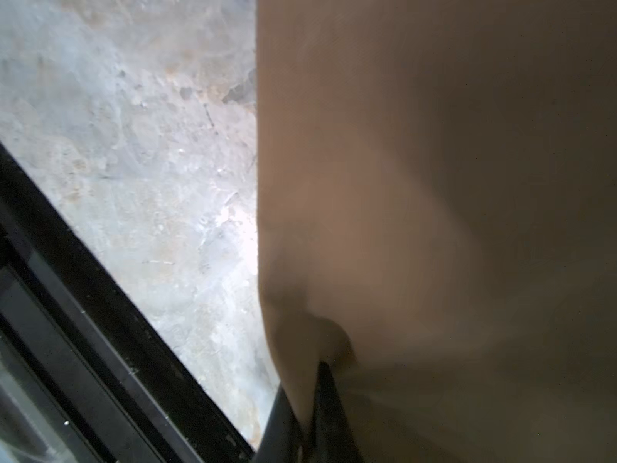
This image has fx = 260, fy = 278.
the surface at <53, 324> distance to camera:
11.3 cm.
lens-to-marbled tabletop @ <166, 160> distance:
9.6 cm.
the surface at <326, 53> depth (from camera):
8.4 cm.
range the surface at <187, 430> to the marbled tabletop @ <166, 160>:
10.7 cm.
depth offset the surface at <67, 268> relative to the surface at <206, 24>:
2.2 cm.
